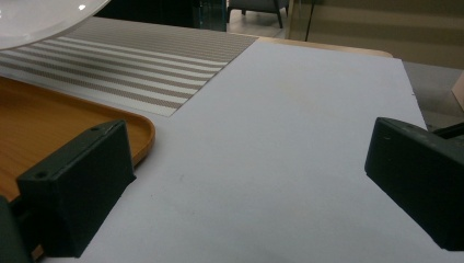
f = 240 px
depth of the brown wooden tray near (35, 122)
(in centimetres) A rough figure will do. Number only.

23

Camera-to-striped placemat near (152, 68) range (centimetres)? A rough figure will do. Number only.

34

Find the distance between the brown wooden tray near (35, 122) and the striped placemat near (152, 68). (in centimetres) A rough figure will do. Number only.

16

